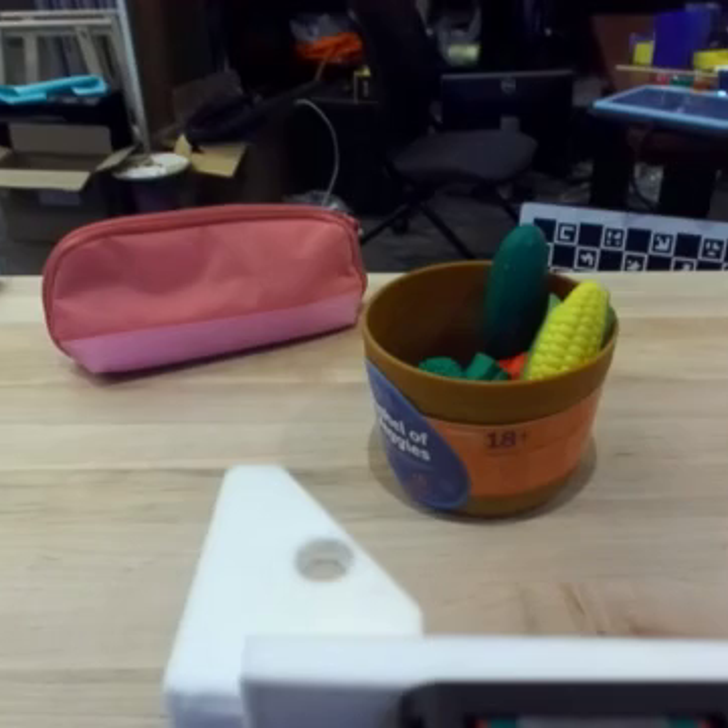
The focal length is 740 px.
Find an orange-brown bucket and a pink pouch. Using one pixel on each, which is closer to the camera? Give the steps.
Orange-brown bucket: at (480, 405), depth ≈ 35.6 cm
Pink pouch: at (201, 284), depth ≈ 54.3 cm
Depths: 35.6 < 54.3
Closer to the camera: orange-brown bucket
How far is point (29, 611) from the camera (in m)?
0.356
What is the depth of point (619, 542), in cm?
39.5
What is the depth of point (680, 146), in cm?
146.0
